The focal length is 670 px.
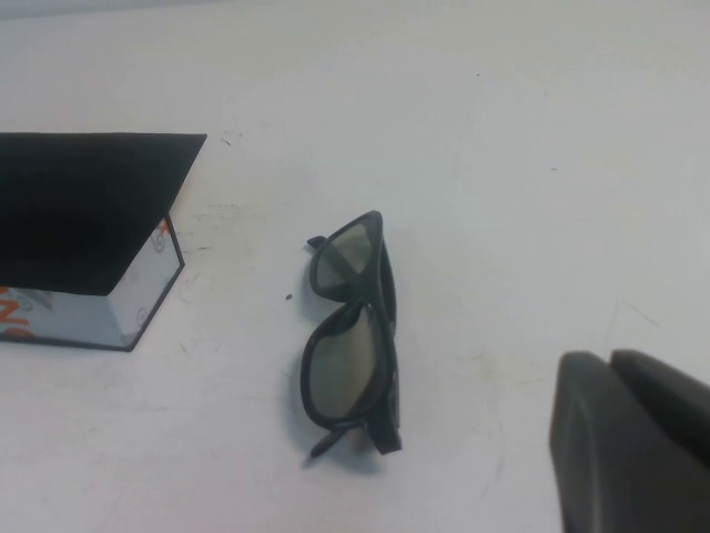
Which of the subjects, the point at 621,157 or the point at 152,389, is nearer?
the point at 152,389

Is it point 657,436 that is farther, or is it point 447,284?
point 447,284

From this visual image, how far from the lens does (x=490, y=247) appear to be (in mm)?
369

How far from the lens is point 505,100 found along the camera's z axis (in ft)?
1.650

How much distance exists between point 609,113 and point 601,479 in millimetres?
440

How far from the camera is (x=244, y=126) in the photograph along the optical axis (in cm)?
51.5

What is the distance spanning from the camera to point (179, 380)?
0.320 metres

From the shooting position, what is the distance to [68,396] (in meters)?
0.320

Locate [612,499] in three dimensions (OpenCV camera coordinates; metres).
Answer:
(0.027, 0.023, 0.071)

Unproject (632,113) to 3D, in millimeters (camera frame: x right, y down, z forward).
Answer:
(192, -115, 465)

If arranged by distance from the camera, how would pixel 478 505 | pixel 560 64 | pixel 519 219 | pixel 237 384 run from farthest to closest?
pixel 560 64
pixel 519 219
pixel 237 384
pixel 478 505

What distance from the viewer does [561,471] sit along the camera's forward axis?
0.115 metres

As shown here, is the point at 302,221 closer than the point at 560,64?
Yes

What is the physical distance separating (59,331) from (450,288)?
0.653 ft

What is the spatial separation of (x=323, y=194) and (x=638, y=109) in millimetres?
228

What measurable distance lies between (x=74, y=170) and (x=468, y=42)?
0.361 metres

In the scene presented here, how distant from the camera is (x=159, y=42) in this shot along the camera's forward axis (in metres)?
0.663

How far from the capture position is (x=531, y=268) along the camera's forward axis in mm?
352

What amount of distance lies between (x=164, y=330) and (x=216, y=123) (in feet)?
0.751

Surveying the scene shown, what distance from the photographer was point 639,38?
0.560m

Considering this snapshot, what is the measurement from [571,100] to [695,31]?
161mm

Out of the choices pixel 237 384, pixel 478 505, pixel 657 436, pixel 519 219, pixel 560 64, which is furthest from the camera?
pixel 560 64

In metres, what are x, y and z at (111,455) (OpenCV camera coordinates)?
(-0.103, 0.074, 0.289)
